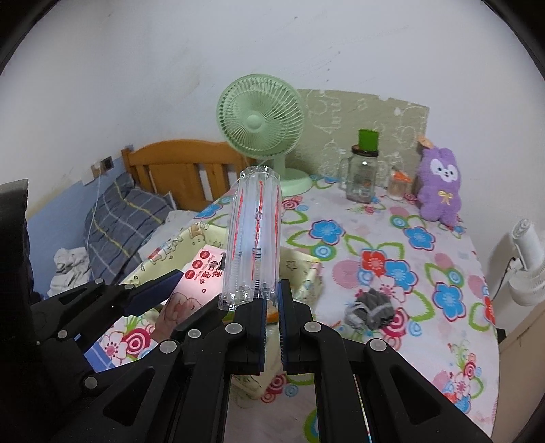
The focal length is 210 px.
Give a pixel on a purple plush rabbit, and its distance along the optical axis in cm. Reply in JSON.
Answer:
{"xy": [439, 187], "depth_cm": 39.4}

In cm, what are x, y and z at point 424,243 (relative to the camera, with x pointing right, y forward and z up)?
(33.7, 37.0, -2.2)

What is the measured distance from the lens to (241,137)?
0.454 m

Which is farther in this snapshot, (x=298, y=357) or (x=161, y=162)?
(x=161, y=162)

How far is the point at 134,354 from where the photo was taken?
22.5 centimetres

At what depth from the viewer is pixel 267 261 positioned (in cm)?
11.8

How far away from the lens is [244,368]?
0.218 ft

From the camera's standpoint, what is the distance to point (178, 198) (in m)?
1.018

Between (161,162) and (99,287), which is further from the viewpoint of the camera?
(161,162)

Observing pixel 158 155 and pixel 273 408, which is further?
pixel 158 155

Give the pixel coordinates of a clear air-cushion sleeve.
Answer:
(253,235)

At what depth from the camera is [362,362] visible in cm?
6.2

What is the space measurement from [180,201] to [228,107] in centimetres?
72.3

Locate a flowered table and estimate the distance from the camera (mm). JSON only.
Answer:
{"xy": [402, 273], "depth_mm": 317}

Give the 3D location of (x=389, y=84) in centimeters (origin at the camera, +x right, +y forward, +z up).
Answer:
(32.8, 40.0, 41.2)

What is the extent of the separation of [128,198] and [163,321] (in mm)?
1092

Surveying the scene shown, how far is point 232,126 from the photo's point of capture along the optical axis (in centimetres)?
44.6

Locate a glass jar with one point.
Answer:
(362, 177)

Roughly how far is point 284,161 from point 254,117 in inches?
7.57

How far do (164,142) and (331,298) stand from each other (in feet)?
3.166

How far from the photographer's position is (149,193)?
3.219ft

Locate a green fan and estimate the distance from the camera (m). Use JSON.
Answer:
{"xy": [260, 121], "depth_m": 0.411}
